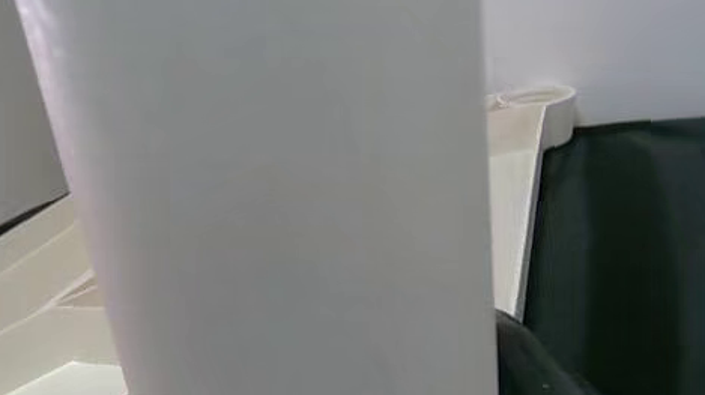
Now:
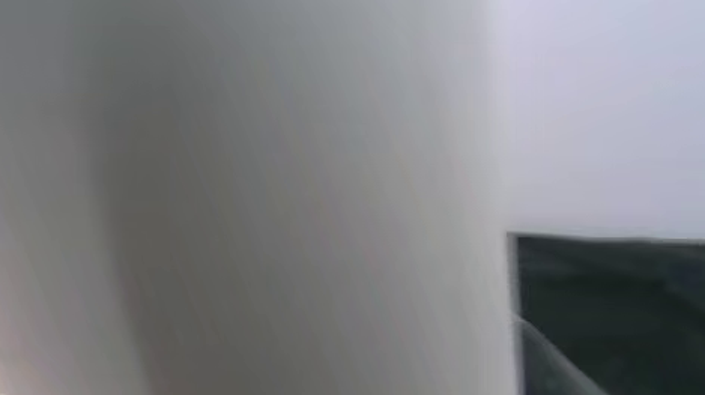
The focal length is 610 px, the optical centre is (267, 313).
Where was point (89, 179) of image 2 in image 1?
out of view
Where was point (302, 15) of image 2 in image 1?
out of view
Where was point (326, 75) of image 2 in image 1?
out of view
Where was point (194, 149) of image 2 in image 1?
out of view
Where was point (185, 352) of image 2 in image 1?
out of view
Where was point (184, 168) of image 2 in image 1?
out of view
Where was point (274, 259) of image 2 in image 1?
out of view
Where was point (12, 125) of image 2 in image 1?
out of view
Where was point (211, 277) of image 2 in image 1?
out of view
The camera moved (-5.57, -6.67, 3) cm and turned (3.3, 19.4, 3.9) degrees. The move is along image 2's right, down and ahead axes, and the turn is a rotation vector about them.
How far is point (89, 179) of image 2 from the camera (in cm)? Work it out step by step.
In image 1: out of view, so can't triangulate
Depth by eye ≈ 4.7 cm
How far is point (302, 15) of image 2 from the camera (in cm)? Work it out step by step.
In image 1: out of view, so can't triangulate
Depth by eye ≈ 4.5 cm
